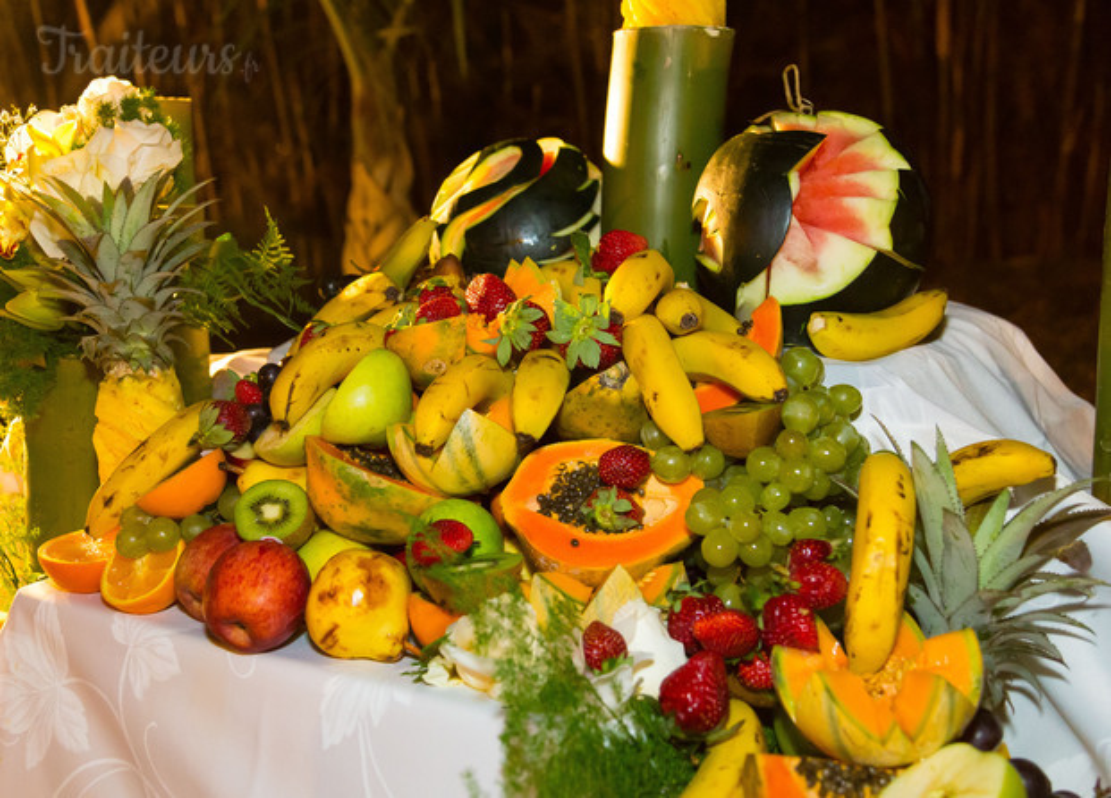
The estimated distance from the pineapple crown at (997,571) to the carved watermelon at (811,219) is 0.39 m.
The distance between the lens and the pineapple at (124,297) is 1.35 m.
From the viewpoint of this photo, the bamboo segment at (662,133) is 1.48 m away.
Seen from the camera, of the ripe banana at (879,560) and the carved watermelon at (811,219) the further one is the carved watermelon.
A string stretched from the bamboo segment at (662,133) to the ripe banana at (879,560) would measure 0.58 m.
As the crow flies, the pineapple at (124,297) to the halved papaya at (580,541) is 0.48 m.
